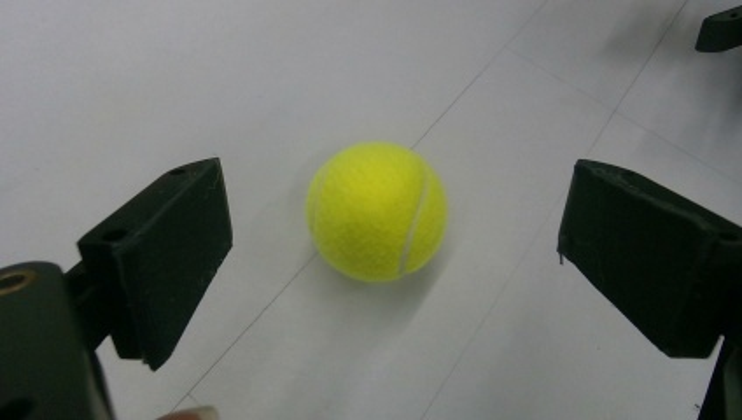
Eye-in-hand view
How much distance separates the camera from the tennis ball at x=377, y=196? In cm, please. 15.4 centimetres
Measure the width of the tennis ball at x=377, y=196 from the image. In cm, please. 6.2 centimetres
